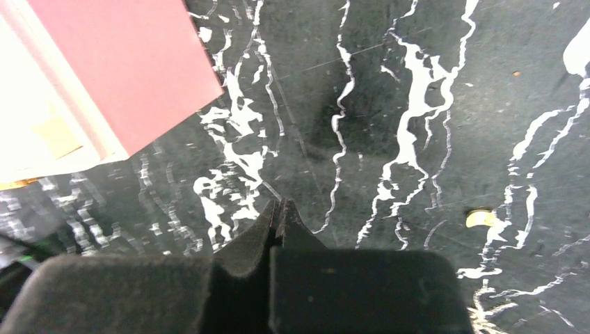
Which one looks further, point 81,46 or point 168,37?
point 168,37

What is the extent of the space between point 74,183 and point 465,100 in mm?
341

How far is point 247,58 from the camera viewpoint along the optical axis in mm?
164

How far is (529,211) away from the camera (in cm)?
15.9

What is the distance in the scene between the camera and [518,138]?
141 millimetres

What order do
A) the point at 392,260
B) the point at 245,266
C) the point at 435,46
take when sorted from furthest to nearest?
the point at 435,46
the point at 245,266
the point at 392,260

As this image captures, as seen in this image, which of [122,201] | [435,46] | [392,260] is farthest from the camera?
[122,201]

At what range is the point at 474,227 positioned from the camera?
0.175 m

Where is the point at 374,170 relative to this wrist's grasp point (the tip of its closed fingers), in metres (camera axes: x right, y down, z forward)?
(0.054, -0.017, 0.027)

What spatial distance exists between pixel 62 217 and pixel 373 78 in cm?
38.3

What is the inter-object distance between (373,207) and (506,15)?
117mm

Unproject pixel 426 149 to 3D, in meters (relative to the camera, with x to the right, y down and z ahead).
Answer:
(0.070, -0.011, 0.159)

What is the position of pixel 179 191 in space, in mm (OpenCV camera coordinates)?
(-96, 17, 248)

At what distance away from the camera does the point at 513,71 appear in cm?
12.7

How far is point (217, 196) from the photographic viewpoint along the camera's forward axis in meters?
0.236

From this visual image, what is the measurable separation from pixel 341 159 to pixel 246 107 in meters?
0.065

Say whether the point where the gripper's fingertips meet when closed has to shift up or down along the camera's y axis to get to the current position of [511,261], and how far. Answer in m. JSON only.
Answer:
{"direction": "down", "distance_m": 0.037}

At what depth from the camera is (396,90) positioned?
0.484 feet

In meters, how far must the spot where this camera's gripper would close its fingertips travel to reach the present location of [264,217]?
0.033

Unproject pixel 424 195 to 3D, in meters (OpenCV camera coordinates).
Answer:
(0.075, 0.015, 0.175)

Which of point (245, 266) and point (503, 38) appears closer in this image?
point (245, 266)

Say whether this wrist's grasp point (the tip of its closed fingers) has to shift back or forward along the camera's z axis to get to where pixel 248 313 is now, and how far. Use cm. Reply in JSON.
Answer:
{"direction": "back", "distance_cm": 9.3}

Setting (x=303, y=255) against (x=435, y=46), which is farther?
(x=435, y=46)

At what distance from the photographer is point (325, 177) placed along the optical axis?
0.627 feet

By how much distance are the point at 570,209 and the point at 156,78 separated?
212 mm

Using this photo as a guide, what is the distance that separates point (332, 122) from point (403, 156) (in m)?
0.043

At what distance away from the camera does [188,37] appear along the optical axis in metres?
0.158
